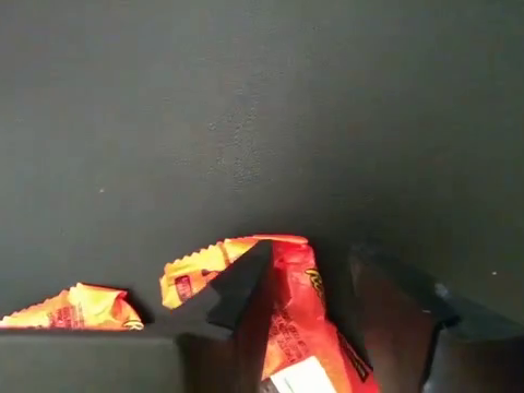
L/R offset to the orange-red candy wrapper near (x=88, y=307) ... left: 7.4 centimetres
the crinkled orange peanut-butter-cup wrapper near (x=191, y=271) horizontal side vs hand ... left
